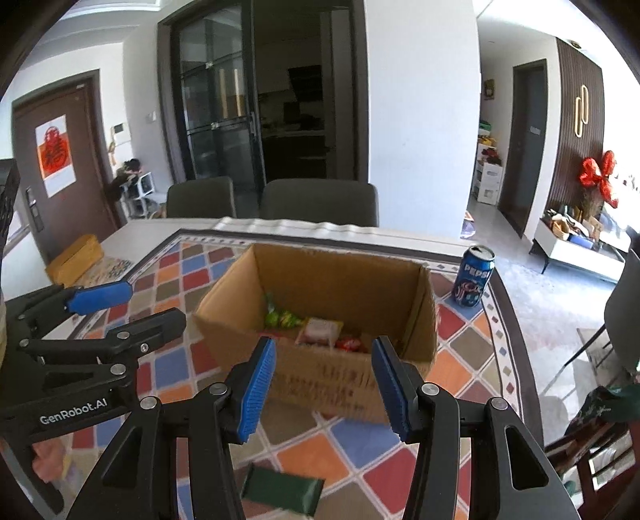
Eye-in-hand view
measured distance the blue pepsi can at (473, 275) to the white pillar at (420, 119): 1.047 meters.
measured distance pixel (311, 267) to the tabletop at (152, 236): 0.743 meters.
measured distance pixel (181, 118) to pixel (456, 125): 1.870 meters.
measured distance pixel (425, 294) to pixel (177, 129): 2.086 meters.
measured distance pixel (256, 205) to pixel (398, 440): 1.750 meters.
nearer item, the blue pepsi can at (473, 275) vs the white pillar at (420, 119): The blue pepsi can.
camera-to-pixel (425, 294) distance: 0.252 meters.
